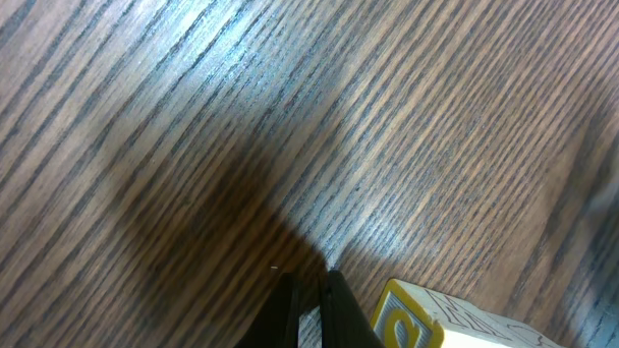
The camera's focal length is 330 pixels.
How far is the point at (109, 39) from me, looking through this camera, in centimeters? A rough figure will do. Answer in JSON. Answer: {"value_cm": 8}
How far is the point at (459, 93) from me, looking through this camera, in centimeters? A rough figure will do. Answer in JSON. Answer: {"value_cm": 10}
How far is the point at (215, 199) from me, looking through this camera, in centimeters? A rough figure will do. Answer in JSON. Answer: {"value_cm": 9}
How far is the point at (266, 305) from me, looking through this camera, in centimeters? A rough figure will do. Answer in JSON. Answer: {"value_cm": 7}
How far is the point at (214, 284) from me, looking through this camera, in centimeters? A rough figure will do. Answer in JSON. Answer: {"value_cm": 9}
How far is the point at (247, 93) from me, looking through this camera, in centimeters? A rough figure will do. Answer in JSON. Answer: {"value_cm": 9}
